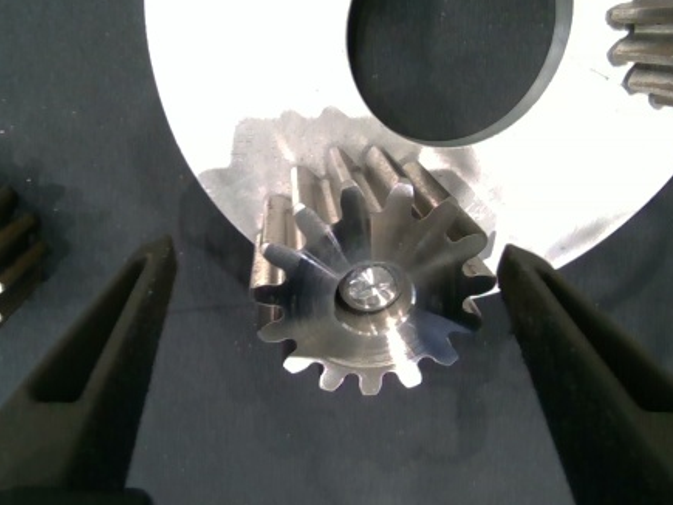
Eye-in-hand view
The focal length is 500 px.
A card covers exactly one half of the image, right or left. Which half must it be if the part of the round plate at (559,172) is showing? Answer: left
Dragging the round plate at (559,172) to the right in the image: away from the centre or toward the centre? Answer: away from the centre
